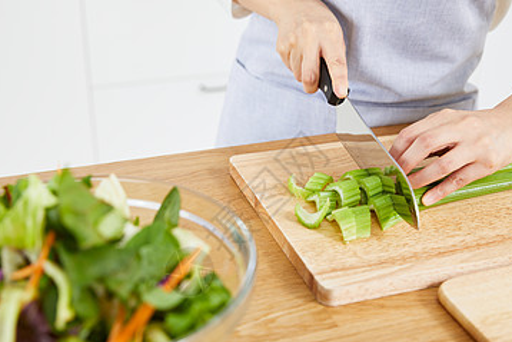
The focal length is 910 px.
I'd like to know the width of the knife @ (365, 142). Approximately 39 mm.
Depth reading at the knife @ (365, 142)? Approximately 1090 mm.
